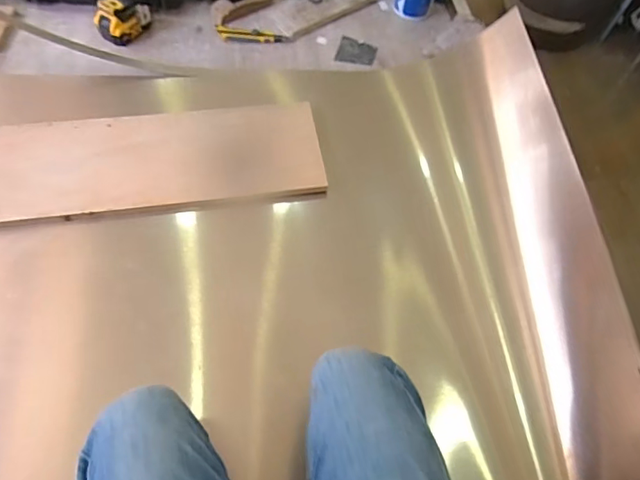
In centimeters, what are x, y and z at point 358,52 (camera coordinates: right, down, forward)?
(10.0, -48.3, 123.5)

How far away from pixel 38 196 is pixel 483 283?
849 millimetres

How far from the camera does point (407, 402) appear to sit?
592mm

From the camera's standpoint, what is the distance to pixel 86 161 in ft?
3.230

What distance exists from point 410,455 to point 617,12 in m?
1.973

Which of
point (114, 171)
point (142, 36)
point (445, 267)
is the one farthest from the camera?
point (142, 36)

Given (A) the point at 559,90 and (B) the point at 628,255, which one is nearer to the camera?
(B) the point at 628,255

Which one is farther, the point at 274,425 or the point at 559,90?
the point at 559,90

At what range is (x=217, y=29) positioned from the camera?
1216 millimetres

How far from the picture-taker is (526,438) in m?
0.675

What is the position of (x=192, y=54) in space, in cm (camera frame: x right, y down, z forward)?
(-31.5, -46.1, 118.6)

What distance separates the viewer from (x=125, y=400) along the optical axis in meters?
0.554

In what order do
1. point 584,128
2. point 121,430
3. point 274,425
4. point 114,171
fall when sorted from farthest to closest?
1. point 584,128
2. point 274,425
3. point 114,171
4. point 121,430

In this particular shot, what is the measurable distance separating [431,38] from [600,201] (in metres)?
0.769

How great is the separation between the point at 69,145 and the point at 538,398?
98.8cm

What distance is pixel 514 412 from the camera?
0.684m

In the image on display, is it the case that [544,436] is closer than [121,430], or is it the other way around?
[121,430]

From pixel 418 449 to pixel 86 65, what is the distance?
1.155m

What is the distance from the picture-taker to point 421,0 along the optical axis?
1.249 metres

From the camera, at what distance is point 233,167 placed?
3.338 ft

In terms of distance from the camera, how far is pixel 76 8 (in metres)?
1.275

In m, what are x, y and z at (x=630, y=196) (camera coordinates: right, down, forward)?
(0.967, -0.135, 1.489)

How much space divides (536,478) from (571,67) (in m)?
1.472
